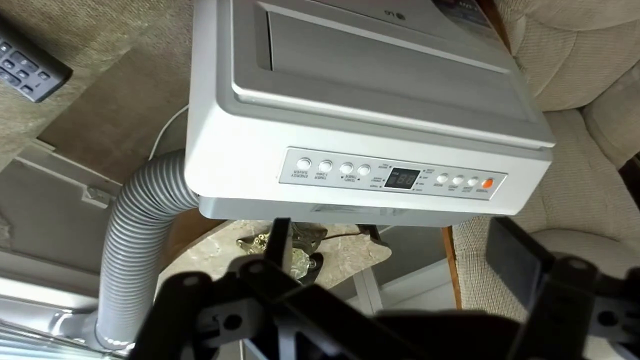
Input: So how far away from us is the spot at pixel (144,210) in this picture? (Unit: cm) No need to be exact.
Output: Somewhere near 76 cm.
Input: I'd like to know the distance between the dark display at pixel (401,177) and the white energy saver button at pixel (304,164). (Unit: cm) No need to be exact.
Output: About 13 cm.
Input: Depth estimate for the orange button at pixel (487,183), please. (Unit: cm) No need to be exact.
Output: 49 cm.
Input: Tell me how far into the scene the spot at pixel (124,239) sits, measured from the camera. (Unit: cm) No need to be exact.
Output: Looks like 79 cm.
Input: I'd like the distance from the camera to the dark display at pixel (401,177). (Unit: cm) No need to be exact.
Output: Depth: 44 cm.
